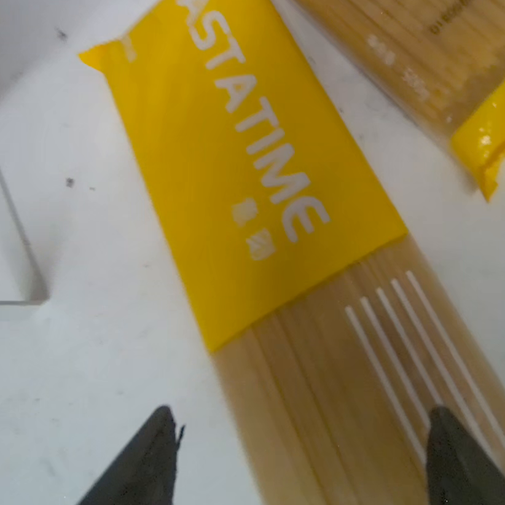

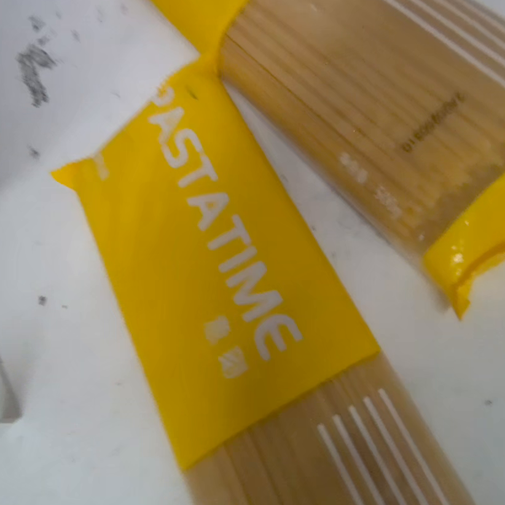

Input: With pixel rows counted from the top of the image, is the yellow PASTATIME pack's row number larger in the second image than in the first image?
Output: yes
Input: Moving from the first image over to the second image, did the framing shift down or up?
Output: up
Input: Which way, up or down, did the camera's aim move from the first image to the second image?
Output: up
